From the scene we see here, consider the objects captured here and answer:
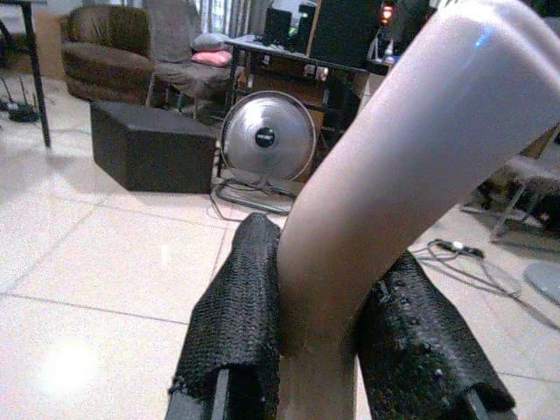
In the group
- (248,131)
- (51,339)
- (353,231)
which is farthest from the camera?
(248,131)

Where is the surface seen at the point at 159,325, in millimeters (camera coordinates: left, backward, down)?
(318, -933, 312)

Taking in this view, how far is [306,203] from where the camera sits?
71 mm

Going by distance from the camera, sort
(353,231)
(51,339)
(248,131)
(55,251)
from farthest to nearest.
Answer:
(248,131) → (55,251) → (51,339) → (353,231)

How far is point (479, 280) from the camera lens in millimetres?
1408

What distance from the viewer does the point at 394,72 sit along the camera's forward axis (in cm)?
6.5

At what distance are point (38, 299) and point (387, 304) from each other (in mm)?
1107

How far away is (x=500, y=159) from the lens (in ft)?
0.216

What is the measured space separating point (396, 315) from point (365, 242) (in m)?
0.013

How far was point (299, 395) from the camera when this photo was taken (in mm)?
78

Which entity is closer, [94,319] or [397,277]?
[397,277]

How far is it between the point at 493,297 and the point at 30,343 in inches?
58.11

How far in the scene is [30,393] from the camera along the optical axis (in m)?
0.732

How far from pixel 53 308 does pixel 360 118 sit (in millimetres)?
1078

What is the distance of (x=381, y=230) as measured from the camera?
0.061m

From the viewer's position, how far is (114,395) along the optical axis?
76.1 cm

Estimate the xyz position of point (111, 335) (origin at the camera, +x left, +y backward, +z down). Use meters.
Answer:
(0.419, -0.879, 0.319)

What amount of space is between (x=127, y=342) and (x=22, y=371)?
0.209 metres

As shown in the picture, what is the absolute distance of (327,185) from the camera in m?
0.067

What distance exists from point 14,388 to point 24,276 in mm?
353

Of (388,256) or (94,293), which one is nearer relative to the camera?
(388,256)

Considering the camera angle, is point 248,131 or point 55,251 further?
point 248,131

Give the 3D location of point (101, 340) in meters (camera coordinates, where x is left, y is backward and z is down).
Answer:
(0.437, -0.862, 0.325)
